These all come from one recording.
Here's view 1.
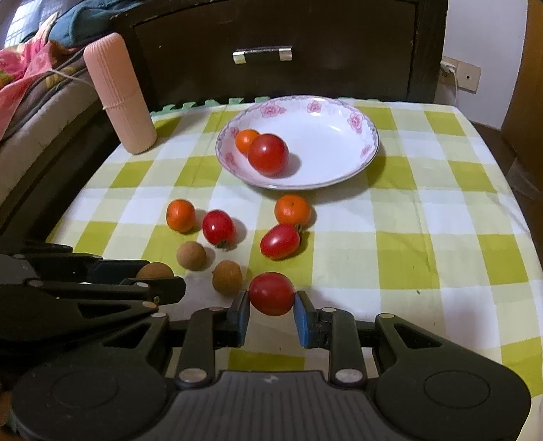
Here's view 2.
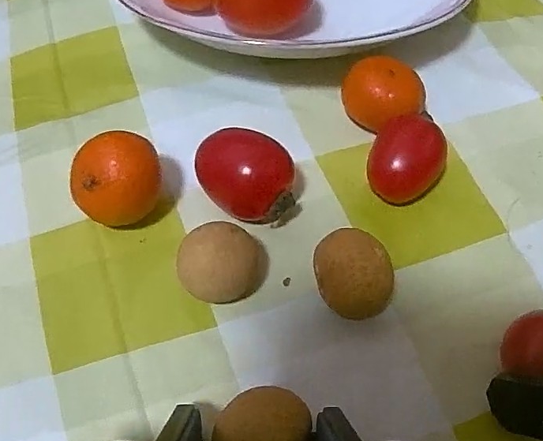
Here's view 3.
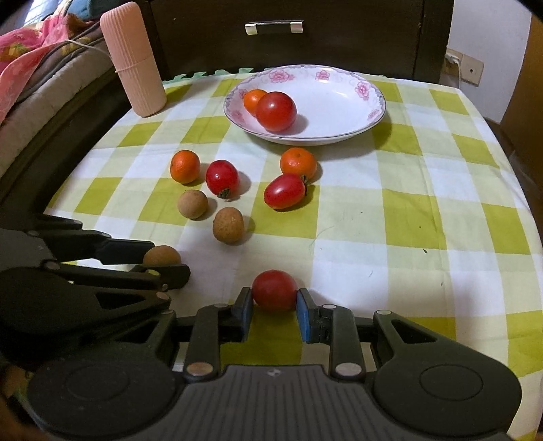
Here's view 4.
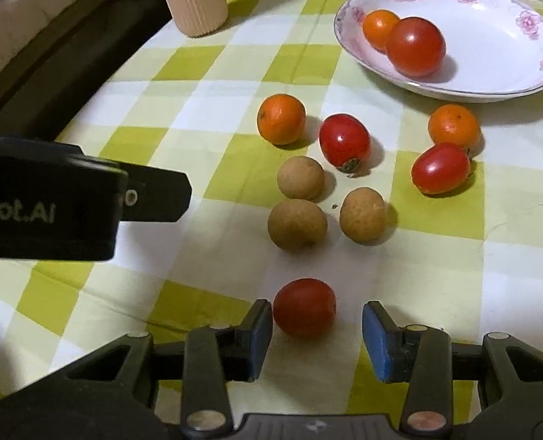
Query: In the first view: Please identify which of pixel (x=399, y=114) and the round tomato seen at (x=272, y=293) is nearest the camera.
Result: round tomato seen at (x=272, y=293)
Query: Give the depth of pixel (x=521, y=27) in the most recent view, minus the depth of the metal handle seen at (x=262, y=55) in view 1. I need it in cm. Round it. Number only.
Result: -11
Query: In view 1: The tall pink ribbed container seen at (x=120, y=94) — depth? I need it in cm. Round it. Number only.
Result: 28
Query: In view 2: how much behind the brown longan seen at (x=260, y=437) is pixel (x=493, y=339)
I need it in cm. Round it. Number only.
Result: 5
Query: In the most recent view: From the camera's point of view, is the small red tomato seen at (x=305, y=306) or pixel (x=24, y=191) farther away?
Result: small red tomato seen at (x=305, y=306)
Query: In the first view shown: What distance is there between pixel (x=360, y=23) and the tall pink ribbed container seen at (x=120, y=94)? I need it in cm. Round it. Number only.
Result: 35
